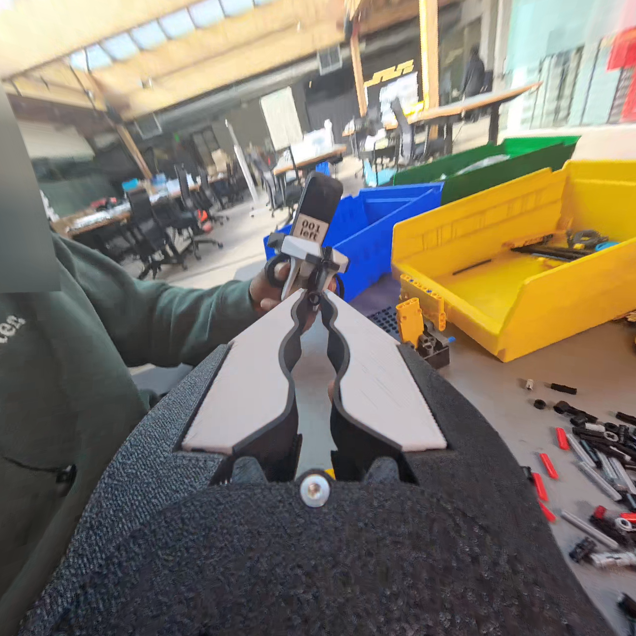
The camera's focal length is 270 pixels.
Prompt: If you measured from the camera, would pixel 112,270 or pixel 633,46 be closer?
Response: pixel 112,270

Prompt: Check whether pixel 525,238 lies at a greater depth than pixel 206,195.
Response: no

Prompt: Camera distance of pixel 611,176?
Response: 35.0 centimetres

